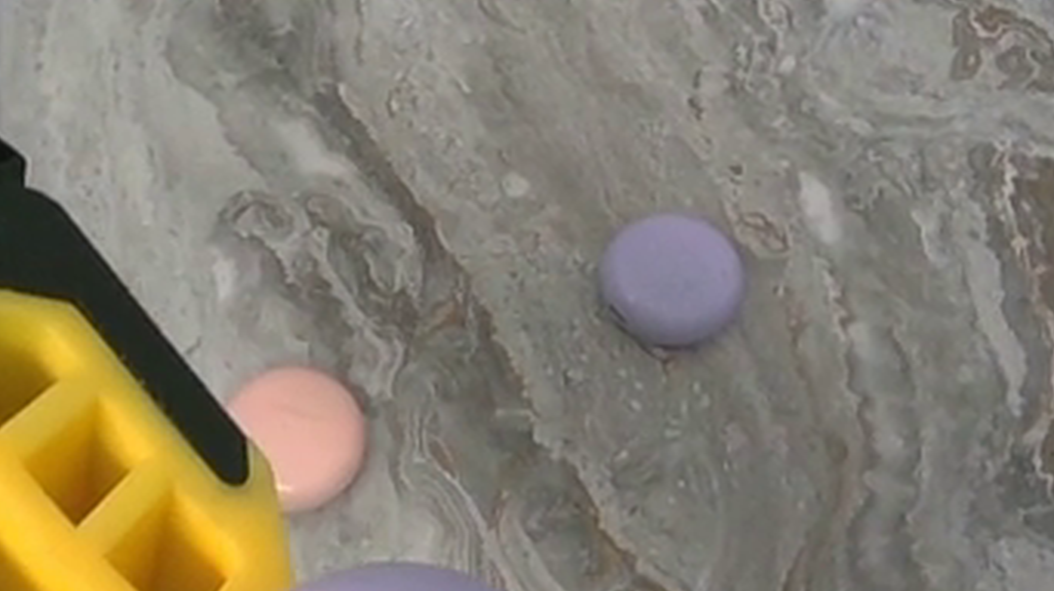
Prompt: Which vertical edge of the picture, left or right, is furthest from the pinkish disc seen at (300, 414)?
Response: Right.

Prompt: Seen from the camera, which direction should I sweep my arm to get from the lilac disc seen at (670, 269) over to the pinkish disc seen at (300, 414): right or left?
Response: Left.

